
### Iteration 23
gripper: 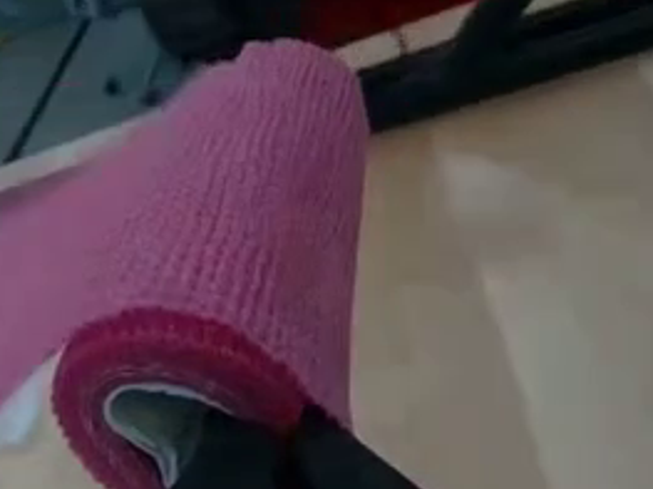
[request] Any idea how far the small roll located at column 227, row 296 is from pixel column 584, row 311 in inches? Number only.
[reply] 12.3
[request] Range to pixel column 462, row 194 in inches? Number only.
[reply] 19.4
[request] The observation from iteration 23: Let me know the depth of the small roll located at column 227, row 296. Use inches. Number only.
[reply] 3.9

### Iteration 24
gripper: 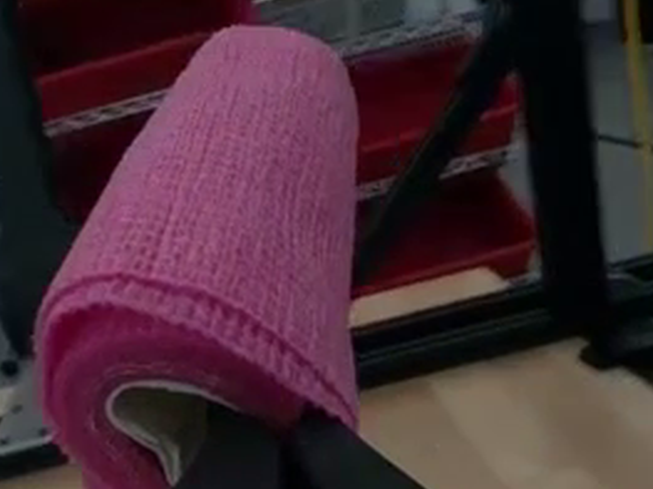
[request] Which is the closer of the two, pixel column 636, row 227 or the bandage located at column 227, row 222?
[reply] bandage located at column 227, row 222
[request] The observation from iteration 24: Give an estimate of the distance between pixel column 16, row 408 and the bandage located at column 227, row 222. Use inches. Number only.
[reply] 22.6
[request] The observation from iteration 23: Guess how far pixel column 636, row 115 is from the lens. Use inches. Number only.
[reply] 20.0
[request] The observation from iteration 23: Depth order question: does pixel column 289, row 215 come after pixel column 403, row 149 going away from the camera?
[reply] no
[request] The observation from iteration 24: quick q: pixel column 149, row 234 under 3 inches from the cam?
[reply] no
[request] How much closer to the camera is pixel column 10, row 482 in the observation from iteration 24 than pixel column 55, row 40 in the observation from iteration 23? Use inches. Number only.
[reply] 148.2
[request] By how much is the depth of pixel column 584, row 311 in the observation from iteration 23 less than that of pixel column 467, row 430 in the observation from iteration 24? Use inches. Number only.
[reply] 5.3
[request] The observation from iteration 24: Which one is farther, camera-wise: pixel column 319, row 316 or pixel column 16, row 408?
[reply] pixel column 16, row 408
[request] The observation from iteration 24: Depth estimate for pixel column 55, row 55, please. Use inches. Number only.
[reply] 72.4
